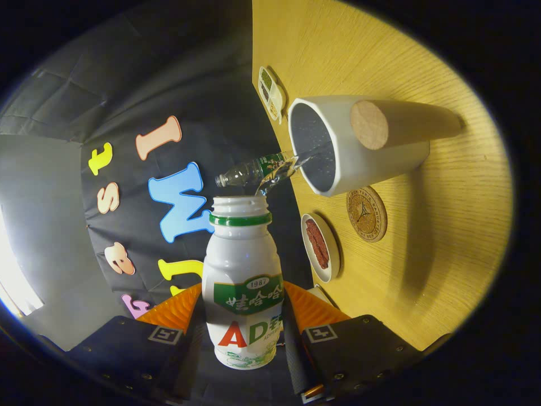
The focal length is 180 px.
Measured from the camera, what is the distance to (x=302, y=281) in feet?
2.61

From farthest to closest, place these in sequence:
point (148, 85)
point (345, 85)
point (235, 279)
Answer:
point (148, 85) > point (345, 85) > point (235, 279)

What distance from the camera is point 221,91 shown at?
2.419ft

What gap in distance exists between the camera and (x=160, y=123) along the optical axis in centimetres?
74.2

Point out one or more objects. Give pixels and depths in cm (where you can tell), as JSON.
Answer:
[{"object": "white cup", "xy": [359, 146]}, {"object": "white bottle", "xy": [243, 282], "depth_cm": 9.2}, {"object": "round cork coaster", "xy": [366, 214]}, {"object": "clear stream", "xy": [283, 169]}, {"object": "small dish", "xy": [321, 247]}]

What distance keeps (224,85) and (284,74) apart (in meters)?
0.56

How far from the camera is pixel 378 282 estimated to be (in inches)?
8.92

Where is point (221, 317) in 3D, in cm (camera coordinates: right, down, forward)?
(-2.8, 8.2, 9.1)

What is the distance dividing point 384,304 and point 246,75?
3.509 feet

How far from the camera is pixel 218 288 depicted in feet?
0.30

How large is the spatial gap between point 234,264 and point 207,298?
0.112 feet

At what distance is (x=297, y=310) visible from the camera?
9.3cm

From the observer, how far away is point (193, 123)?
0.76 metres

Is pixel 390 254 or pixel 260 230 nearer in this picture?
pixel 260 230

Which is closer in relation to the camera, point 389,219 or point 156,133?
point 389,219

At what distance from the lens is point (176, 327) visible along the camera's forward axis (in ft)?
0.21

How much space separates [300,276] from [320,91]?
2.668 feet

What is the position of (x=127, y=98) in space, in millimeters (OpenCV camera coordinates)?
(-691, -634, 568)
